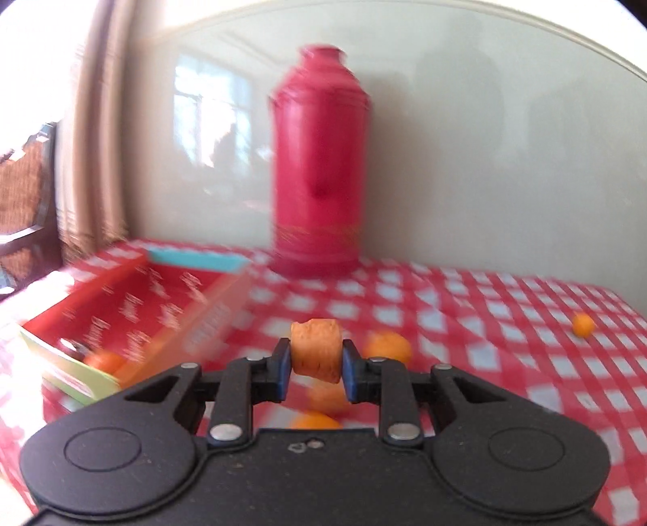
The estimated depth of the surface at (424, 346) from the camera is 28.5 centimeters.
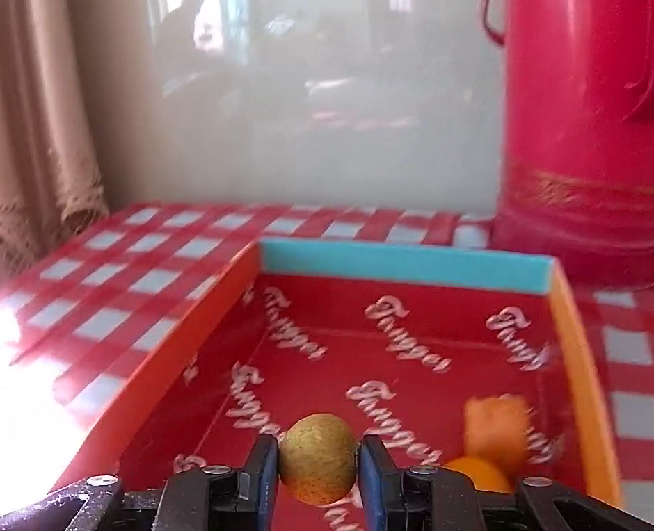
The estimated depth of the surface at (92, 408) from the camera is 25.0 centimeters.
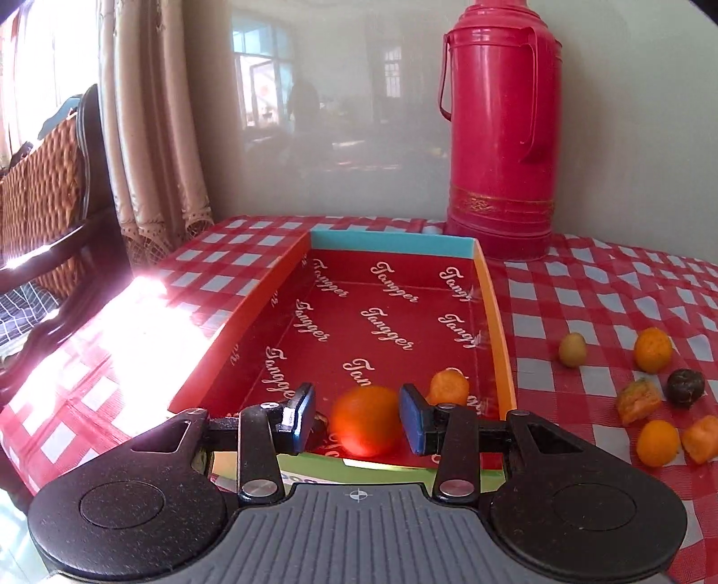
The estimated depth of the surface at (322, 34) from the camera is 40.3 centimeters.
